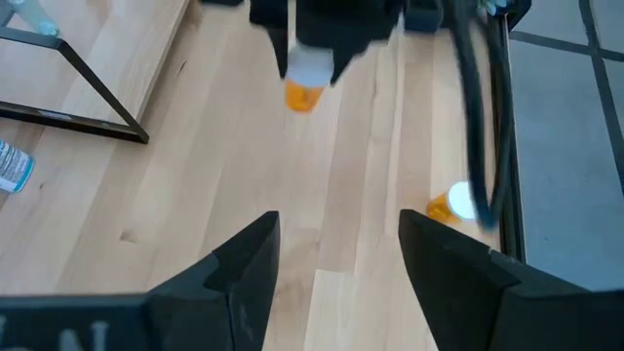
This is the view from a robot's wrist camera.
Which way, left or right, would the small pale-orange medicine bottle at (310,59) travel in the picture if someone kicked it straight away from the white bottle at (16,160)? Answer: right
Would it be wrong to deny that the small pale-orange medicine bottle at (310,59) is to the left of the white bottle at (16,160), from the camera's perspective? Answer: no
